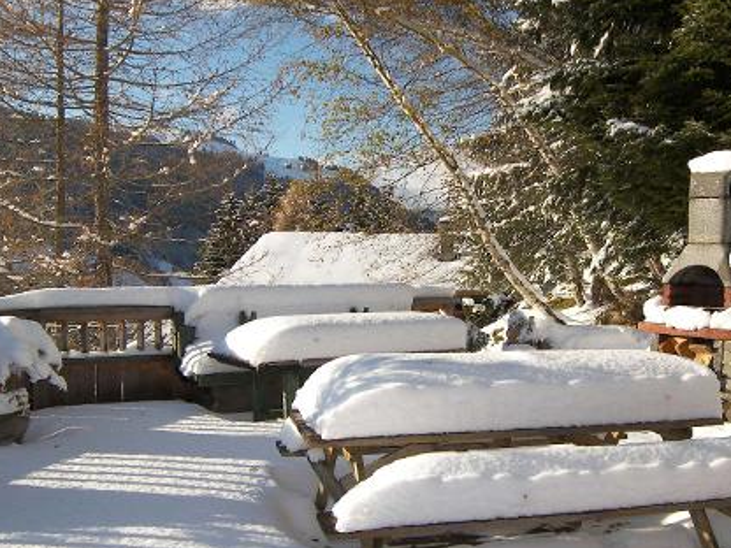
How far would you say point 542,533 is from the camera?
3.86 metres

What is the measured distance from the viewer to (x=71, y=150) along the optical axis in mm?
11759

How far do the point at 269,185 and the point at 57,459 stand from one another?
103 ft

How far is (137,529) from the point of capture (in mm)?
3750

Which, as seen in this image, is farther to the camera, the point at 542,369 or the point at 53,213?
the point at 53,213

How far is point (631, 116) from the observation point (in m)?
8.95

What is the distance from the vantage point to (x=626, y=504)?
3279 mm

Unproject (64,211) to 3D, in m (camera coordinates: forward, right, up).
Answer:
(12.04, -4.71, 0.97)

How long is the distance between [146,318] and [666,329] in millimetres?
5134

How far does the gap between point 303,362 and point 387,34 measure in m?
5.69

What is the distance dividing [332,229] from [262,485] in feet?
23.9

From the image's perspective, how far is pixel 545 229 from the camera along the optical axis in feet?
38.5

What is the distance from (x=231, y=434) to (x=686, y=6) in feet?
24.1

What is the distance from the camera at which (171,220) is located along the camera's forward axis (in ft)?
40.8

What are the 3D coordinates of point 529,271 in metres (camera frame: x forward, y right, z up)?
(12.31, 2.82, 0.04)

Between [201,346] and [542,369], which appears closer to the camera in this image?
[542,369]

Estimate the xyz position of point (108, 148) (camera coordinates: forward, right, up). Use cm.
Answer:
(1133, -379, 185)

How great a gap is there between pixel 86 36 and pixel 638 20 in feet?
26.2

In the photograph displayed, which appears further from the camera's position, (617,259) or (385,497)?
(617,259)

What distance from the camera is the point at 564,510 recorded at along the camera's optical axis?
3.22m

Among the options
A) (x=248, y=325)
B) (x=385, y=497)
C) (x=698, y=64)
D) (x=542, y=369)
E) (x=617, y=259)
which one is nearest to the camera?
(x=385, y=497)

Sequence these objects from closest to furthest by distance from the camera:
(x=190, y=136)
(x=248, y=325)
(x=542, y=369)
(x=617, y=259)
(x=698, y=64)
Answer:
(x=542, y=369), (x=248, y=325), (x=698, y=64), (x=617, y=259), (x=190, y=136)

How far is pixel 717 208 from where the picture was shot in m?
5.98
